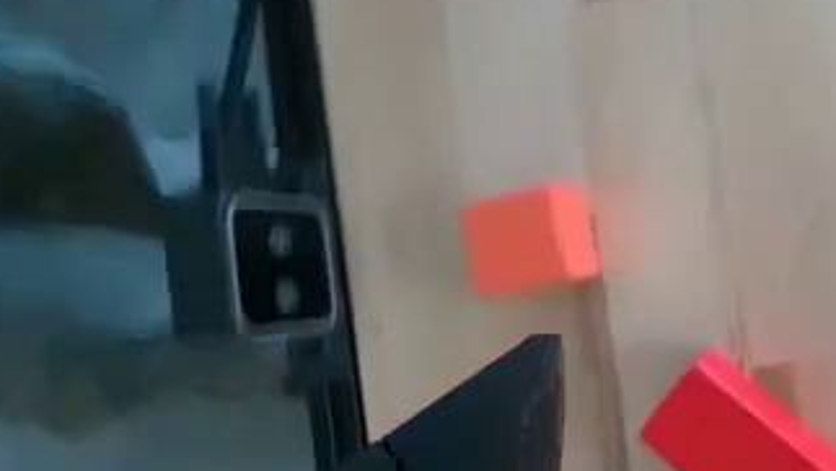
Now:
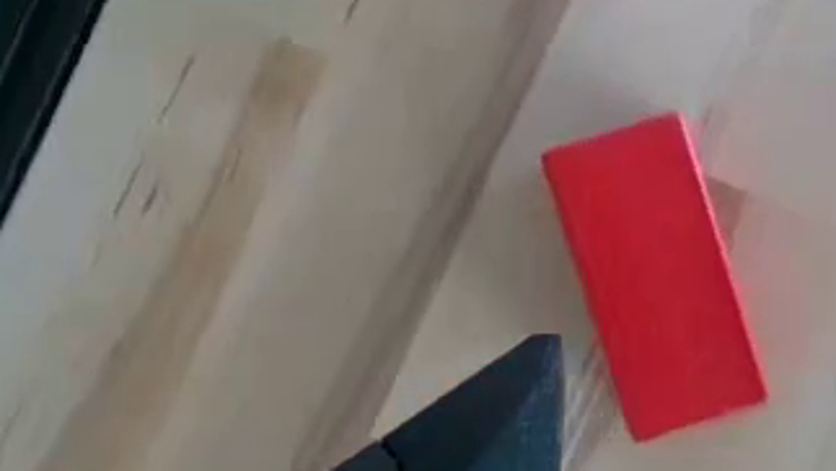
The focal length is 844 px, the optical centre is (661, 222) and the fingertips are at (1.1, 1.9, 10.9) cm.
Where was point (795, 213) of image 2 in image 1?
[827, 358]
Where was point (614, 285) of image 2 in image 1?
out of view
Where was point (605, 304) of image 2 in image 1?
out of view
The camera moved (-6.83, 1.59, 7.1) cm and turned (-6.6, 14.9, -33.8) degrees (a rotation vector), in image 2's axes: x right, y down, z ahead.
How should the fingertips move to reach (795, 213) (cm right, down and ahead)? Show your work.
Same point in image 1: (827, 358)
Lens distortion: small
Without the rotation = (827, 358) rotated by (6.6, -14.9, 33.8) degrees = (543, 269)
Parallax in x = 543 − 795 = -252 px
Pixels from centre = 543 − 661 = -118 px
Depth = (focal length × move right − pixels from centre × move ahead) ÷ parallax = (844 × (-6.83) − (-118) × 7.1) ÷ (-252) = (-5764.52 − (-837.8)) ÷ (-252) = -4926.72 ÷ (-252) = 19.6 cm
Right of the camera = (x − centre x) × depth ÷ focal length = (795 − 661) × 19.6 ÷ 844 = 3.1 cm
Down from the camera = (y − centre y) × depth ÷ focal length = (213 − 222) × 19.6 ÷ 844 = -0.2 cm
Offset = (right, down, depth) − fingertips = (3.1, -0.2, 19.6) − (1.1, 1.9, 10.9) = (2.0, -2.1, 8.7) cm
Would the fingertips close on that exact spot? no
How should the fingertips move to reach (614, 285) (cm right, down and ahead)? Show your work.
Same point in image 1: out of view, so can't triangulate
Depth by eye ≈ 16.6 cm
Right of the camera = (x − centre x) × depth ÷ focal length = (614 − 661) × 16.6 ÷ 844 = -0.9 cm
Down from the camera = (y − centre y) × depth ÷ focal length = (285 − 222) × 16.6 ÷ 844 = 1.2 cm
Offset = (right, down, depth) − fingertips = (-0.9, 1.2, 16.6) − (1.1, 1.9, 10.9) = (-2.0, -0.7, 5.7) cm
Would the fingertips close on that exact spot? no
